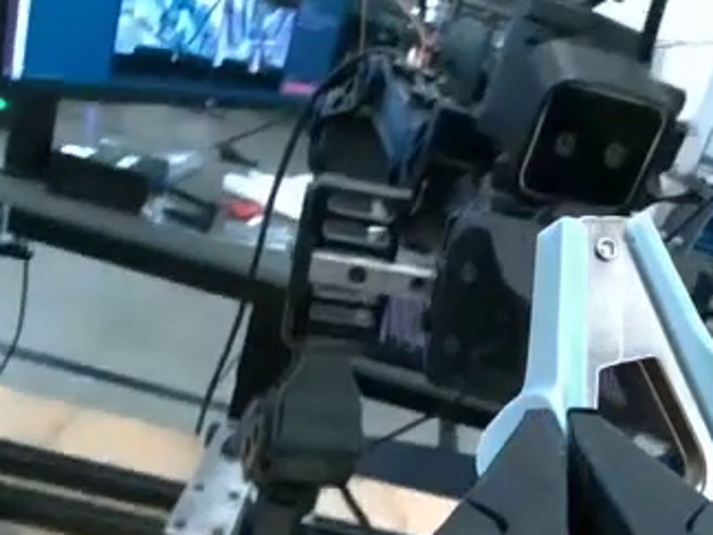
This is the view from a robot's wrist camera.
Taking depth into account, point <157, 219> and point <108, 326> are 191.9cm apart.
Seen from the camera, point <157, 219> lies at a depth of 93.4cm.
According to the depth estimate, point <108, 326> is 272.8cm from the camera.
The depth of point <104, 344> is 260.9cm.
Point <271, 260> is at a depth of 88.5cm.
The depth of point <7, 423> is 70.3cm.
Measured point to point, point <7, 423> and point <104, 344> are 198.1cm apart.
